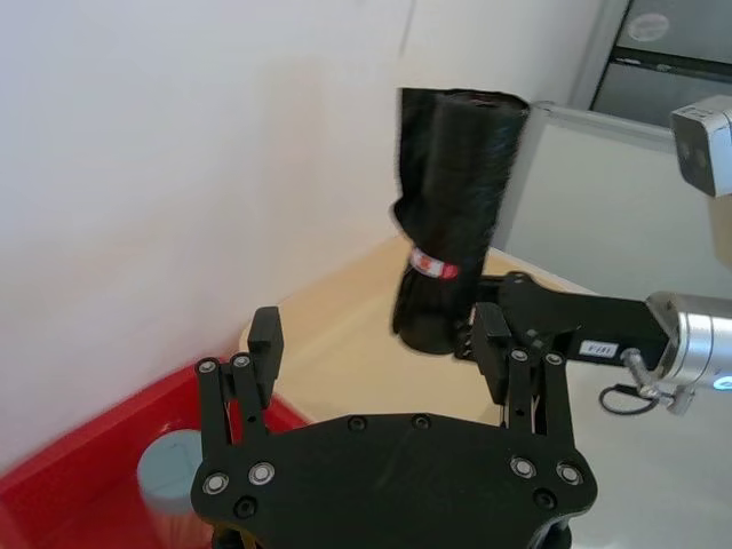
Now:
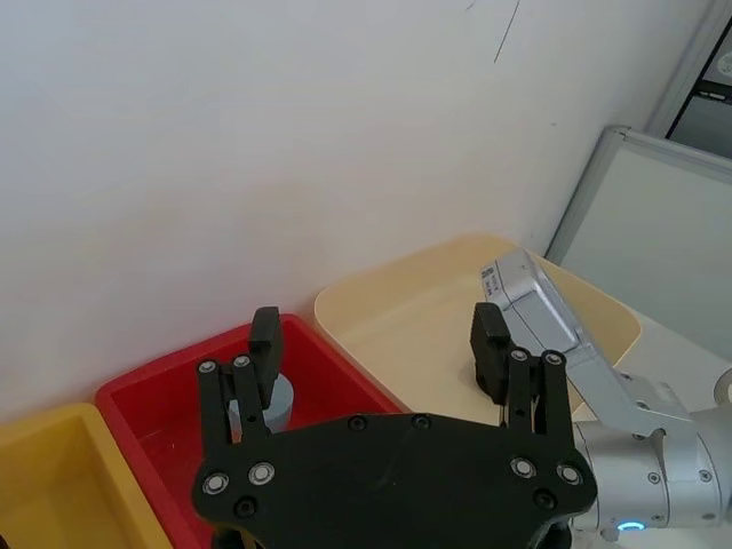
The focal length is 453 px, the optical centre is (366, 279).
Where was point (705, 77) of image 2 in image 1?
[618, 43]
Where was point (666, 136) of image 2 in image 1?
[590, 106]
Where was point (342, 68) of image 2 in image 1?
[223, 84]
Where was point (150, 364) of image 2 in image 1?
[51, 445]
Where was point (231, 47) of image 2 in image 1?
[73, 78]
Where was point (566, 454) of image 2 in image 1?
on the gripper
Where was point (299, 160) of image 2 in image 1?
[191, 192]
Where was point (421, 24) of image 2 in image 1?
[310, 24]
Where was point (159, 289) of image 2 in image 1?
[44, 363]
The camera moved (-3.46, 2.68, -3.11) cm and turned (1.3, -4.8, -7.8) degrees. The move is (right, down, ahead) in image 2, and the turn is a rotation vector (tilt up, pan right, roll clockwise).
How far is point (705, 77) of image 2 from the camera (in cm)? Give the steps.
Same point in image 1: (618, 43)
Lens distortion: small
Without the rotation = (618, 43) rotated by (-1.3, 4.8, 7.8) degrees = (698, 84)
Disparity in x = 698 − 705 = -7 px, too small to triangulate
Depth ≈ 90.9 cm
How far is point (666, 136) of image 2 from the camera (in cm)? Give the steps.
Same point in image 1: (590, 106)
Lens distortion: small
Without the rotation = (590, 106) rotated by (-1.3, 4.8, 7.8) degrees = (659, 145)
Disparity in y = 145 − 136 = 9 px, too small to triangulate
Depth ≈ 97.8 cm
